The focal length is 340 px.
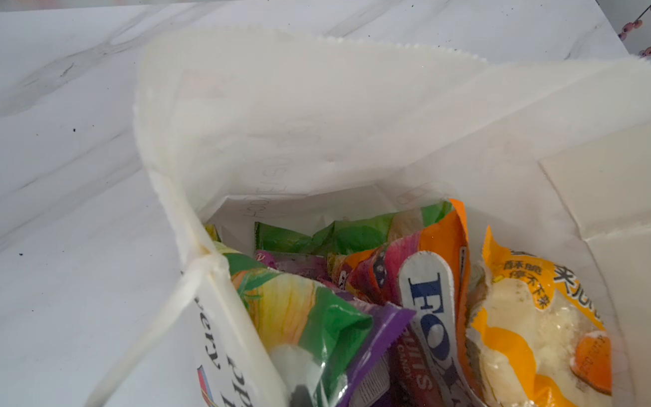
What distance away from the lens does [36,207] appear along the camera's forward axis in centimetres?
28.9

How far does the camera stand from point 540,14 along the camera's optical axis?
598 mm

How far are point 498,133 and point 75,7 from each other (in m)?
0.466

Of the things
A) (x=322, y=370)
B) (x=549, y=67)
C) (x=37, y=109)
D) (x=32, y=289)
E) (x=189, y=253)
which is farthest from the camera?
(x=37, y=109)

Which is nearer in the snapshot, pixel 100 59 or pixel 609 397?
pixel 609 397

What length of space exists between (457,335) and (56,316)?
0.314 metres

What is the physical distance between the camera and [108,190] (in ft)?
1.025

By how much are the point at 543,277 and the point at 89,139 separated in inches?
15.29

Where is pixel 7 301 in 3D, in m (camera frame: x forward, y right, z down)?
(0.257, -0.273, 0.078)

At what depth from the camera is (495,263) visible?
0.550 feet

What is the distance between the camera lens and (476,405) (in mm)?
146

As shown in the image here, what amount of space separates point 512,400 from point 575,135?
0.104 meters

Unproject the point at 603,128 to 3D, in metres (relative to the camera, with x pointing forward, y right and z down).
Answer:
(0.143, 0.107, -0.027)

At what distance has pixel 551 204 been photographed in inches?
6.98

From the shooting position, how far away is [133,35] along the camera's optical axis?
1.243ft

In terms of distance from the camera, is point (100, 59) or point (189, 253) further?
point (100, 59)

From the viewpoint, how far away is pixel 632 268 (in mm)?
166

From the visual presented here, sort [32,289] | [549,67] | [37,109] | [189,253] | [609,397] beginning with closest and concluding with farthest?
[189,253]
[549,67]
[609,397]
[32,289]
[37,109]

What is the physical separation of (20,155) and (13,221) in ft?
0.212

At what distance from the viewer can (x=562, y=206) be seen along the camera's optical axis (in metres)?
0.175

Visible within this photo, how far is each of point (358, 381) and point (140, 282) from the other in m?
0.253

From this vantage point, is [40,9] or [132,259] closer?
[132,259]

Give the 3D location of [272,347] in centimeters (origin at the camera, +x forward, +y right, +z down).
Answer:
(11.5, -1.9, 4.8)
